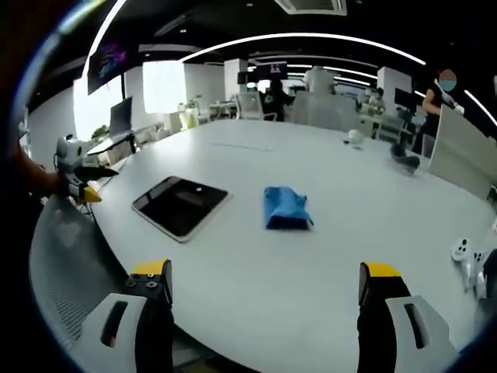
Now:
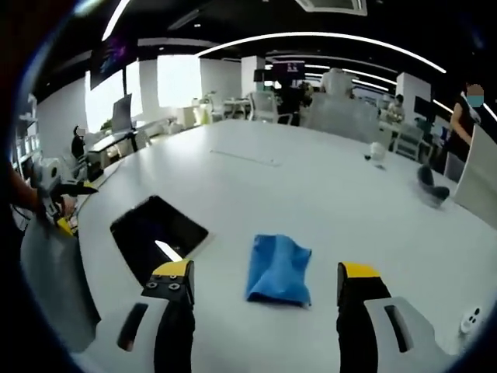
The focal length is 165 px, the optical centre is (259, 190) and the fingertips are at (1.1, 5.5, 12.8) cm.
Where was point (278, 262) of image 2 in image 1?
[285, 200]
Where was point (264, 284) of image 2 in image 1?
[278, 211]
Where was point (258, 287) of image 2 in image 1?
[274, 213]
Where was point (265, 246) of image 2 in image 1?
[273, 194]
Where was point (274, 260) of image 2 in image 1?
[281, 201]
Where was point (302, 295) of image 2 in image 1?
[306, 216]
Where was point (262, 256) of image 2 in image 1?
[272, 200]
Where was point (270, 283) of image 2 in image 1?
[282, 210]
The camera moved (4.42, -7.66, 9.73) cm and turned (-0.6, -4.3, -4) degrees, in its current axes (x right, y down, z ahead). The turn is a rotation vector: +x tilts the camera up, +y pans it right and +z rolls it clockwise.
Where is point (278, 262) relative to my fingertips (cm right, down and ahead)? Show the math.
In image 1: (285, 200)
Lens distortion: too large to triangulate
Depth by eye ≈ 20.3 cm
Right of the camera ≈ 2.5 cm
Down from the camera ≈ 9.6 cm
From the fingertips = (right, down, depth) − fingertips = (2.5, 9.6, 20.3) − (1.1, 5.5, 12.8) = (1.4, 4.1, 7.5) cm
Is that point where the fingertips would close? no
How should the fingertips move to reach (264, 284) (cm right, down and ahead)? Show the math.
In image 1: (278, 211)
Lens distortion: too large to triangulate
Depth by eye ≈ 17.3 cm
Right of the camera ≈ 0.6 cm
Down from the camera ≈ 11.3 cm
From the fingertips = (right, down, depth) − fingertips = (0.6, 11.3, 17.3) − (1.1, 5.5, 12.8) = (-0.5, 5.8, 4.5) cm
Is that point where the fingertips would close? no
